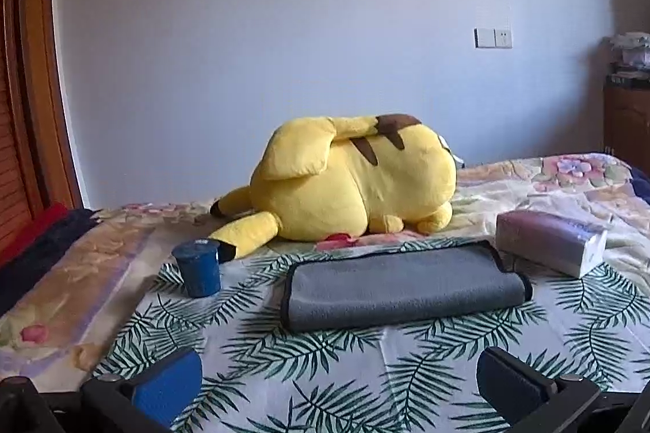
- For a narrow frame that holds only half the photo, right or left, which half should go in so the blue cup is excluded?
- Right.
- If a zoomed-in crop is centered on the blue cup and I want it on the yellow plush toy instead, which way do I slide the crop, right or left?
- Right.
